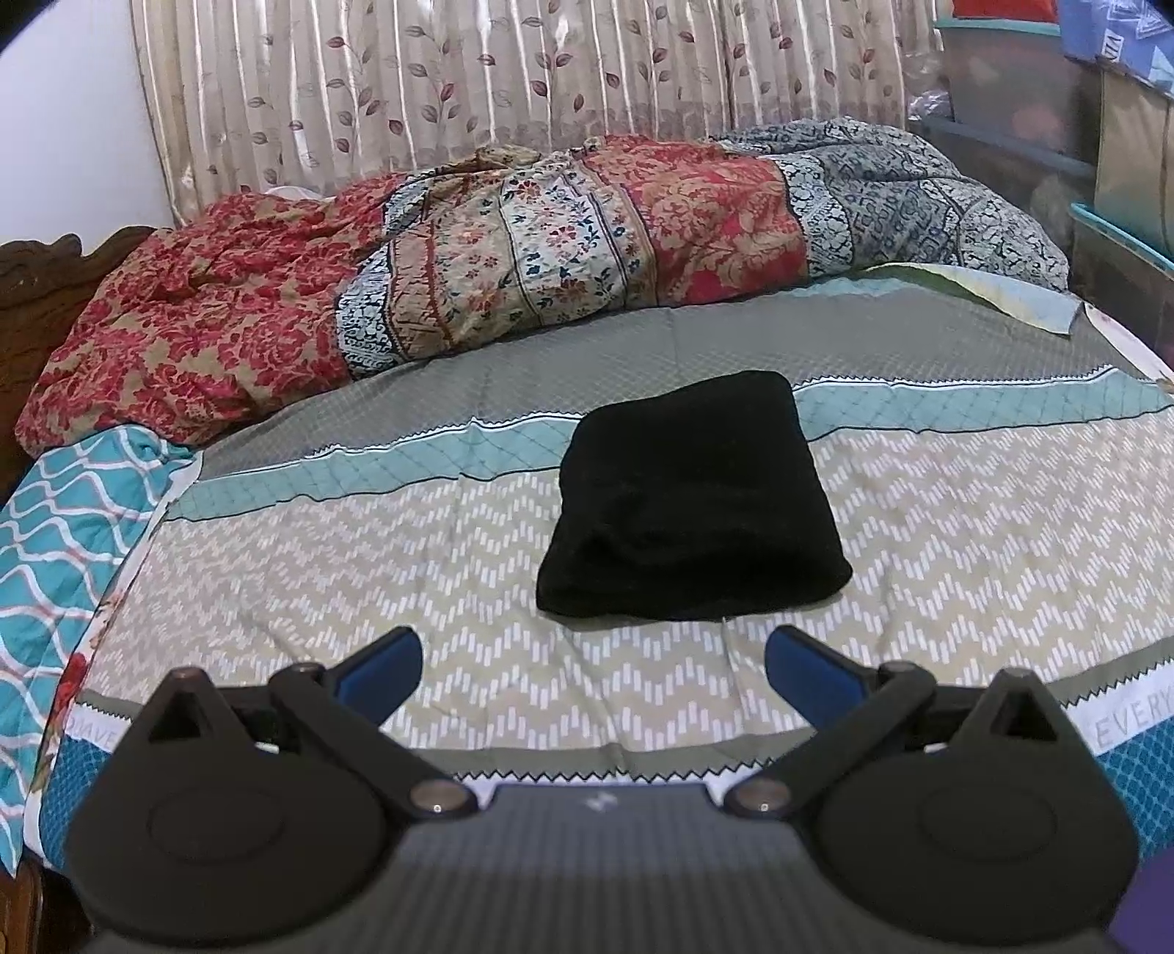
width check, the black pants vs 30 centimetres: is it wider
A: Yes
B: No

B

The black pants — depth?
A: 54.3 centimetres
B: 34.5 centimetres

B

The bed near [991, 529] is how far from the camera?
A: 34.6 centimetres
B: 57.2 centimetres
C: 12.7 centimetres
D: 21.0 centimetres

A

